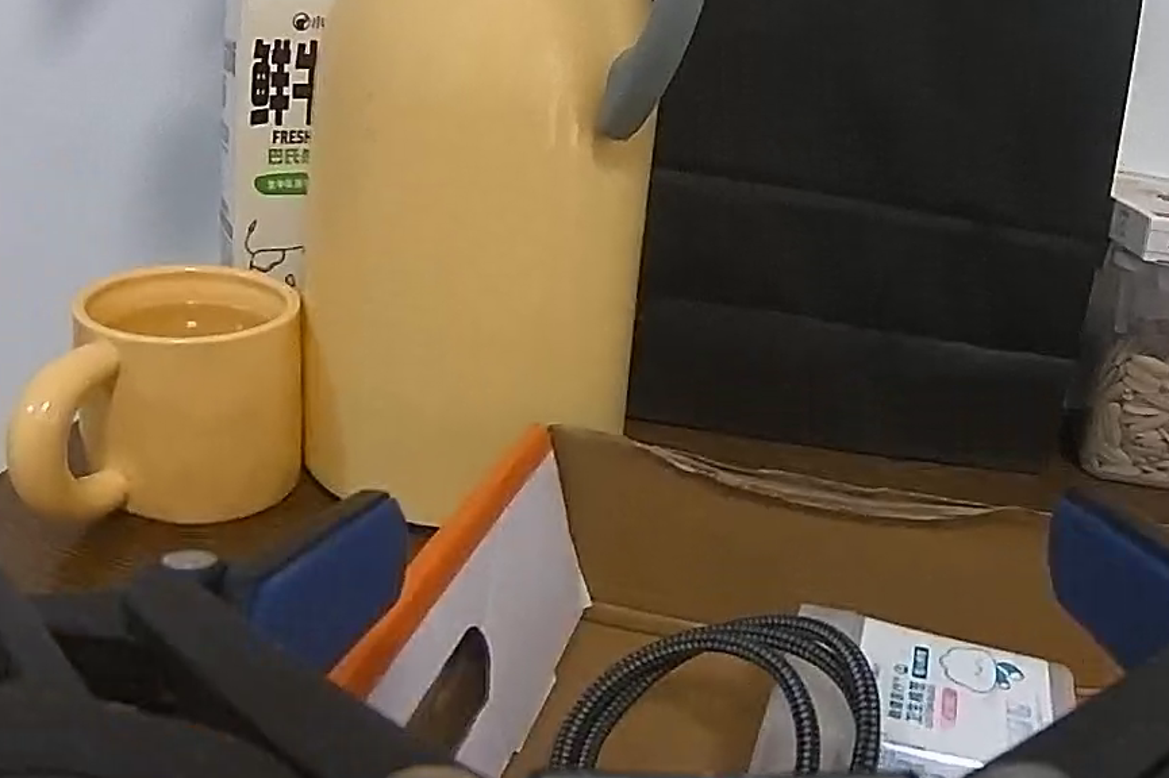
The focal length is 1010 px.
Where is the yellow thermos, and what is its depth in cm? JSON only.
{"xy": [488, 158], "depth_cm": 34.6}
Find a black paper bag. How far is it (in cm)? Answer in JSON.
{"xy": [887, 145], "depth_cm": 48.8}
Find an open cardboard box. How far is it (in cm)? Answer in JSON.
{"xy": [873, 538], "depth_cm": 31.1}
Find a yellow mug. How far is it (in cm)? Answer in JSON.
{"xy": [177, 389], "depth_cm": 32.5}
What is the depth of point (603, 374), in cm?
39.9
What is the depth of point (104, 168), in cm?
62.5
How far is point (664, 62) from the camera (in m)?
0.34
